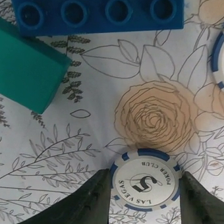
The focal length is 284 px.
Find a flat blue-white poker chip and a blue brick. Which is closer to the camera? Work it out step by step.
Flat blue-white poker chip: pixel (144, 184), depth: about 15.1 cm
Blue brick: pixel (95, 3), depth: about 10.1 cm
Compare the depths: 10.1 < 15.1
Closer: blue brick
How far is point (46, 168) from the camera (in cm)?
15.0
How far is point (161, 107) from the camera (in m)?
0.133
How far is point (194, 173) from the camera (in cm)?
15.1
